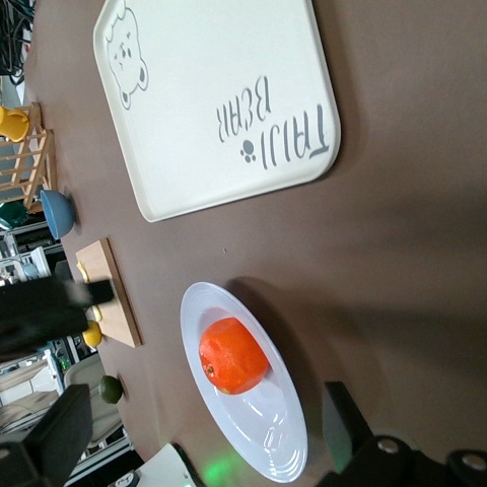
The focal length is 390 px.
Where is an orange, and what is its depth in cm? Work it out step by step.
Position in the image: (234, 360)
Endpoints: (209, 327), (251, 387)
Span in pixels = √((251 − 209)² + (387 − 327)²) = 73 px
True span ≈ 7.2 cm
Distance from the camera = focal length × true span / span in pixels = 390 × 7.2 / 73 = 38.5 cm
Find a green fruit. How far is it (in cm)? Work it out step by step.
Position in the image: (111, 390)
Endpoints: (110, 376), (110, 403)
Span in pixels = 403 − 376 = 27 px
True span ≈ 7.9 cm
Distance from the camera = focal length × true span / span in pixels = 390 × 7.9 / 27 = 114.1 cm
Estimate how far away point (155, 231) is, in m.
0.58
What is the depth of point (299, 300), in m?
0.34
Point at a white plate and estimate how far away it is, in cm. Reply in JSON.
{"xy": [262, 421], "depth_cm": 44.2}
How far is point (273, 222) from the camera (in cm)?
34.2
